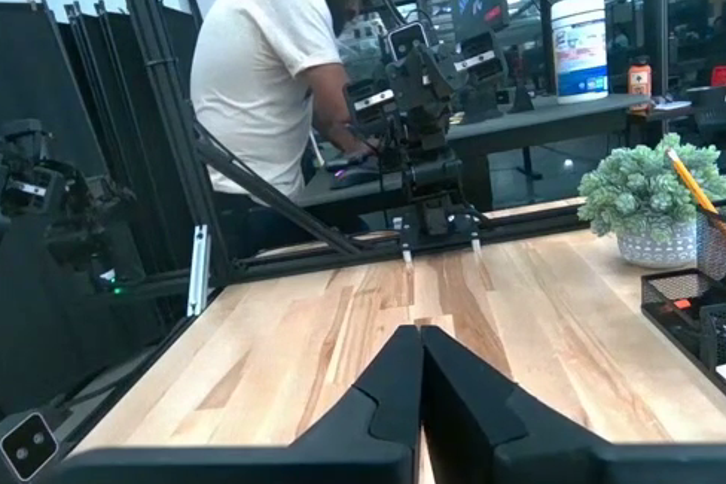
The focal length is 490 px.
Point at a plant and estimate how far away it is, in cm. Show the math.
Location: (640, 200)
Edges: (623, 149), (677, 222)
Size in pixels = sqrt((677 - 623)**2 + (222 - 149)**2) = 91 px
Actual size ~ 9.9 cm
Depth = focal length * actual size / size in pixels = 490 * 9.9 / 91 = 53.3 cm
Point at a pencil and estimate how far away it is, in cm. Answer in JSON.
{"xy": [686, 176], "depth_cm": 46.3}
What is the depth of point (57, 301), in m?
2.13
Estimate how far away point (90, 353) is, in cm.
224.6
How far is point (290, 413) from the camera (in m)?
0.42
